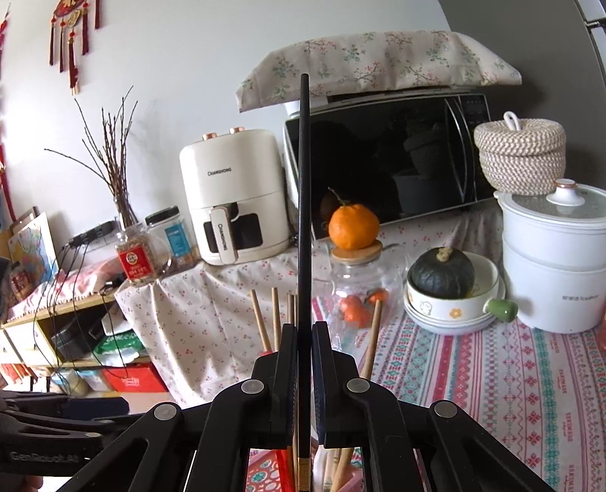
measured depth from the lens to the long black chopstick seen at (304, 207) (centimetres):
14
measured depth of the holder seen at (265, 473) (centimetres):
17
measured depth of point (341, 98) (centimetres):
47
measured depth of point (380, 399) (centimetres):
7
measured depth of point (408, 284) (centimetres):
41
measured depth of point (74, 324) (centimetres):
66
